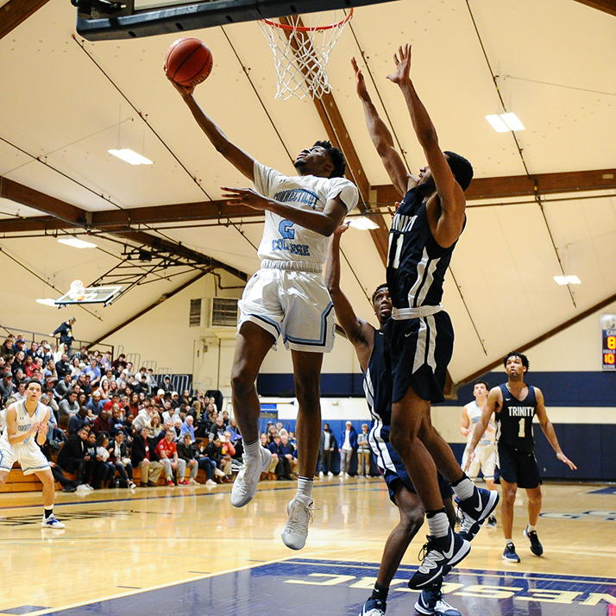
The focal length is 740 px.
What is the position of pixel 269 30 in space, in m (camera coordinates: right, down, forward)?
(-0.33, -2.40, 6.45)

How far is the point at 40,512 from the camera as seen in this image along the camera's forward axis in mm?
10539

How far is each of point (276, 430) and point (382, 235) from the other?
23.1ft

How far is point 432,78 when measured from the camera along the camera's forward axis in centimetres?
1391

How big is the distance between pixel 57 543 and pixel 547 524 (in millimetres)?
6709

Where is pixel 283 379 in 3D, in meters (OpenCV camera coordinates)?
(-0.93, 2.68, 28.03)

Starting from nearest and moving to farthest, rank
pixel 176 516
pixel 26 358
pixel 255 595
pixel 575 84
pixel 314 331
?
pixel 314 331
pixel 255 595
pixel 176 516
pixel 575 84
pixel 26 358

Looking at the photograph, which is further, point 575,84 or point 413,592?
point 575,84

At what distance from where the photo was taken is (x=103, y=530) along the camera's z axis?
863 centimetres

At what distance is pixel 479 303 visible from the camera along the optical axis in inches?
841

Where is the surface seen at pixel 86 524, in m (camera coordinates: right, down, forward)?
(-2.72, 2.66, 9.14)

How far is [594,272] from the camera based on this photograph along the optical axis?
21406 millimetres

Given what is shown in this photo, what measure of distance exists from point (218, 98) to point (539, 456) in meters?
17.0

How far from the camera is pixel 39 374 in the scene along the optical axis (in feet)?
53.4

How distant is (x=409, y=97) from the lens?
383cm

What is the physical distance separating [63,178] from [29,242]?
5488mm

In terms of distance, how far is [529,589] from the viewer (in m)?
5.57

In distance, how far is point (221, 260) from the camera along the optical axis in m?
24.2

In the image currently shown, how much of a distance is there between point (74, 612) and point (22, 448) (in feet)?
16.7

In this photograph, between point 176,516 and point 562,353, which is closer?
point 176,516

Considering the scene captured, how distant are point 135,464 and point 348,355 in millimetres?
12876

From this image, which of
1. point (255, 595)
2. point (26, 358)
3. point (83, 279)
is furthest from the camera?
point (83, 279)

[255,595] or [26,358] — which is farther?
[26,358]
